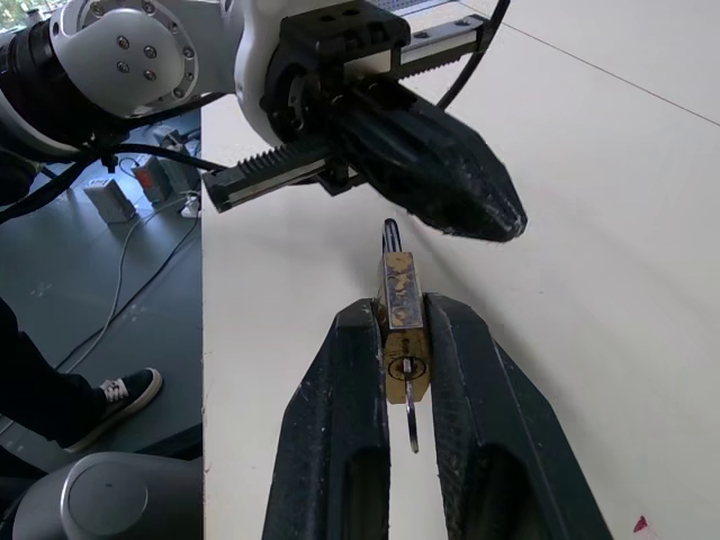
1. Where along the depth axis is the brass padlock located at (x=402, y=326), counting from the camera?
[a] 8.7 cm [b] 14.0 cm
a
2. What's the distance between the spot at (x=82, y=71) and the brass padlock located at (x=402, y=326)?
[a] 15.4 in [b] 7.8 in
b
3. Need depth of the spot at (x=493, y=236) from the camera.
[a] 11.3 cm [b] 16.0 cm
a
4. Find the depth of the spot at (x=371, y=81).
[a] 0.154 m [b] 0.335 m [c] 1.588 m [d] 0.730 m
a
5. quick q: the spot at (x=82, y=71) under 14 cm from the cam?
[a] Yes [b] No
b
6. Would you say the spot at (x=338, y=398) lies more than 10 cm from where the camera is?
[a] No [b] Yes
a
